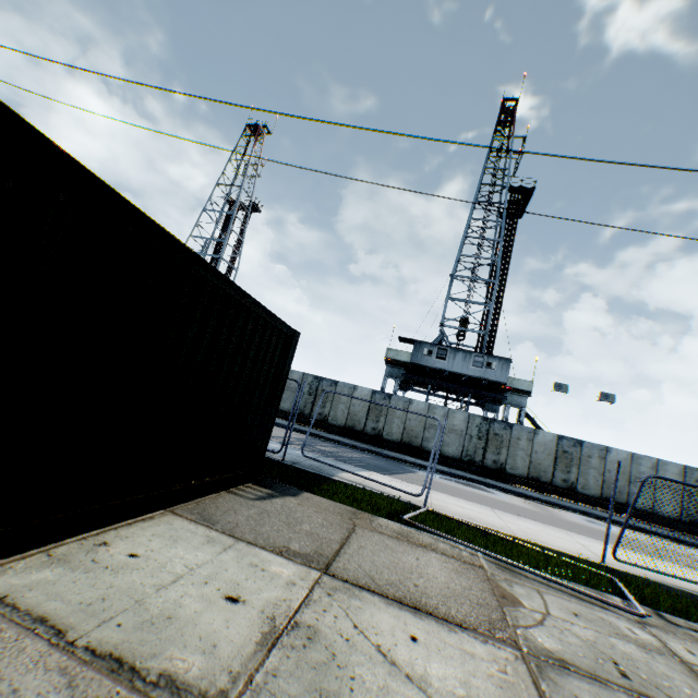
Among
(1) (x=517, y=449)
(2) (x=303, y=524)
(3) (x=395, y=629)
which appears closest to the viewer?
(3) (x=395, y=629)

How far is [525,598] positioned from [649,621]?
2002mm

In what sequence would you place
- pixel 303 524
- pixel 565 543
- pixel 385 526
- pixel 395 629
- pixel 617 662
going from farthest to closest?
pixel 565 543 > pixel 385 526 > pixel 303 524 > pixel 617 662 > pixel 395 629

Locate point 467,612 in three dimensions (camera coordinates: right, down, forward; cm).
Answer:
(126, 281, 373)

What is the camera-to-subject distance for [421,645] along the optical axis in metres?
2.96

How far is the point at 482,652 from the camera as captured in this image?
121 inches

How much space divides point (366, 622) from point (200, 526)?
219cm

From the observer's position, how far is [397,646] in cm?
286

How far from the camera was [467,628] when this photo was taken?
3404 mm

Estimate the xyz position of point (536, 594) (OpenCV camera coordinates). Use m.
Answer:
(2.52, 3.32, 4.71)

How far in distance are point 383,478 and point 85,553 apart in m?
8.76

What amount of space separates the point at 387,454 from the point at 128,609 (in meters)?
17.2

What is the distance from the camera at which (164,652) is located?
219 centimetres

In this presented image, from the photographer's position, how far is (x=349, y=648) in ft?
8.79

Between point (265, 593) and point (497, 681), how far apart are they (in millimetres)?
1997

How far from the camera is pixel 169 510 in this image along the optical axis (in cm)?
430

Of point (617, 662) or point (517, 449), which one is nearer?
point (617, 662)

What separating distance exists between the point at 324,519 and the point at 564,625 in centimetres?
326

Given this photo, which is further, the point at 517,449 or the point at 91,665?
the point at 517,449

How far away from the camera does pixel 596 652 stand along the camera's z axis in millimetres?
3594

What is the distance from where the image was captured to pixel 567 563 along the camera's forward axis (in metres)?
6.45

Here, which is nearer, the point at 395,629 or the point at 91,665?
the point at 91,665

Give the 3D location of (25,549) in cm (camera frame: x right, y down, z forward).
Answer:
(-261, 161, 281)
